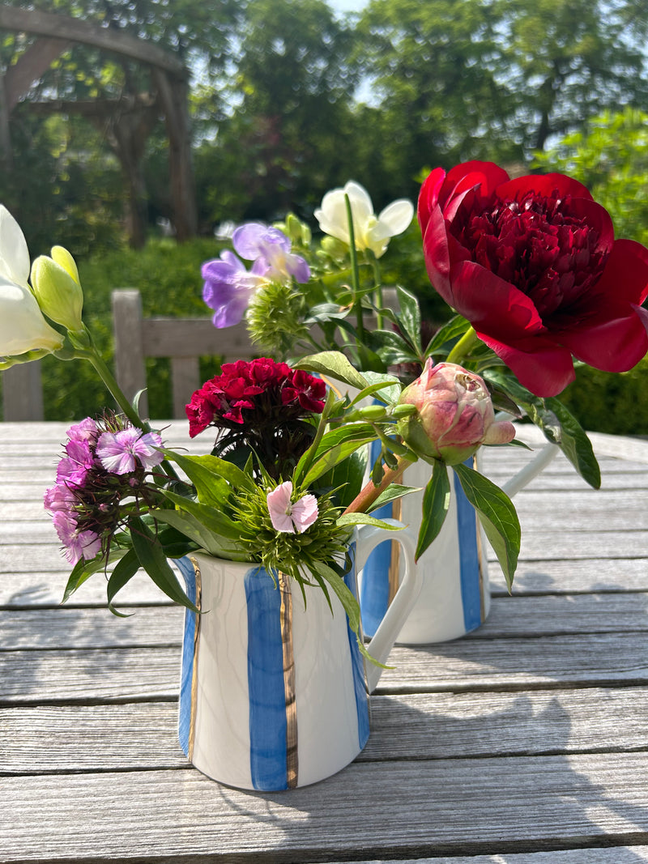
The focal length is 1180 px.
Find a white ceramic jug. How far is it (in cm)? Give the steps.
Location: (277, 670)
Edge pixels: (220, 779), (363, 525)
Span in pixels = sqrt((363 - 220)^2 + (779 - 525)^2) = 291 px
True span: about 12.2 cm
Depth = focal length * true span / span in pixels = 1180 * 12.2 / 291 = 49.5 cm
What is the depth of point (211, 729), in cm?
49.8
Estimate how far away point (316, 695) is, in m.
0.49
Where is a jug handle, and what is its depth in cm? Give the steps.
Location: (399, 598)
Edge pixels: (370, 692), (392, 519)
Span in pixels = sqrt((392 - 370)^2 + (692 - 519)^2) = 174 px
True span: about 7.7 cm
Depth = focal length * true span / span in pixels = 1180 * 7.7 / 174 = 52.2 cm
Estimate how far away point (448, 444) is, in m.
0.43
